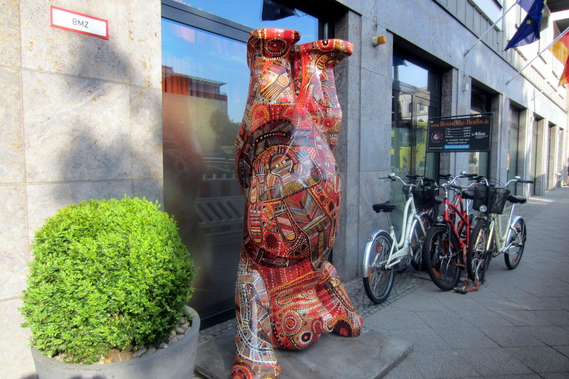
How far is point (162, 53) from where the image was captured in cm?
312

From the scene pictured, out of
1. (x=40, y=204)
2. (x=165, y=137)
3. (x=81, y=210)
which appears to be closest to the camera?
(x=81, y=210)

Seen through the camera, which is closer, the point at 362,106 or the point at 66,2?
the point at 66,2

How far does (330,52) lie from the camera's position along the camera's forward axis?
2420mm

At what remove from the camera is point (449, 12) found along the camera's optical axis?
673 cm

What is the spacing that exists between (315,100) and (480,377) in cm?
220

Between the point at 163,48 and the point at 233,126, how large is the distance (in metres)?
0.92

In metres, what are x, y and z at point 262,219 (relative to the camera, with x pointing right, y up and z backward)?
(-0.12, -0.17, -2.22)

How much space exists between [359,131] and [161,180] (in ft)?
8.87

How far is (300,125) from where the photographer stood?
2.30 meters

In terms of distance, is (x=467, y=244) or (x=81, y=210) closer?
(x=81, y=210)

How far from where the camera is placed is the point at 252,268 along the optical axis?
2.37 metres

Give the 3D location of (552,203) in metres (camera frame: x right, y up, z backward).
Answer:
(9.79, -0.53, -14.09)

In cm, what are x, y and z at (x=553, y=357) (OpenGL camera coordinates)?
(207, -129, -296)

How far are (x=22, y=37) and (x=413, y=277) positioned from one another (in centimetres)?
465

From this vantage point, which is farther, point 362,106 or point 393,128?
point 393,128

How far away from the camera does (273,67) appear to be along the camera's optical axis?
2.10 meters

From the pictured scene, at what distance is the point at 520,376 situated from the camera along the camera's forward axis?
2.69 meters

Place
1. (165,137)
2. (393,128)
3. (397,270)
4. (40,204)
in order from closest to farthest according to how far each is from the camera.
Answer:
(40,204) → (165,137) → (397,270) → (393,128)

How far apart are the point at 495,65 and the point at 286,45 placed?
9289 mm

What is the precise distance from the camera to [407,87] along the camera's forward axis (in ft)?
20.1

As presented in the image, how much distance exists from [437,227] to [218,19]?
3.16 m

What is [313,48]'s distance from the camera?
7.88ft
